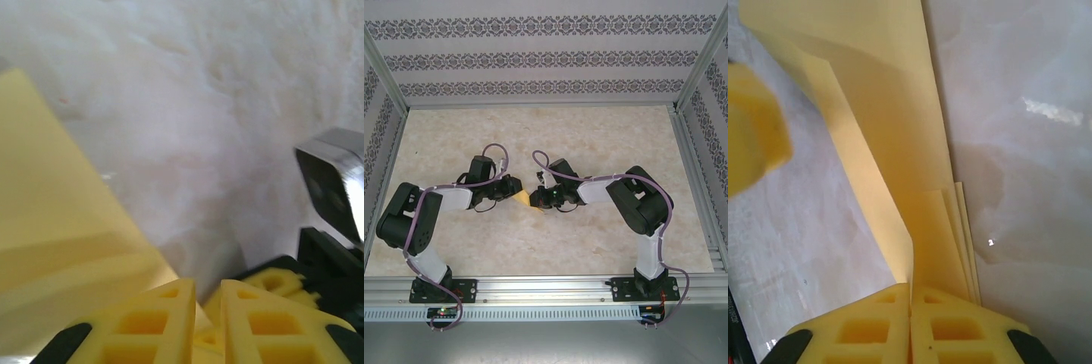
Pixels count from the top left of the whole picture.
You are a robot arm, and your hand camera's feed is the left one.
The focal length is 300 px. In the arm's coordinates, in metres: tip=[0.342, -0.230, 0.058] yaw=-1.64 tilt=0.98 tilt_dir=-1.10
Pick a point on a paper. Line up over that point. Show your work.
Paper: at (37, 227)
Spot straight below the gripper: (124, 268)
Error right in the picture ~ -0.033 m
Error up in the picture ~ 0.020 m
Picture right, in the arm's axes = (cos(yaw), sin(yaw)) = (cos(-1.64), sin(-1.64)) = (-0.069, -0.998)
Picture up, in the arm's axes = (-sin(yaw), cos(yaw)) = (0.998, -0.069)
Move = error right * picture right + error up * picture up = -0.033 * (-0.069, -0.998) + 0.020 * (0.998, -0.069) = (0.022, 0.032) m
New position = tip + move = (0.342, -0.230) + (0.022, 0.032) = (0.364, -0.198) m
Length of the move = sqrt(0.022**2 + 0.032**2) = 0.039 m
Lined up to begin with (within 0.02 m)? 0.039 >= 0.02, so no
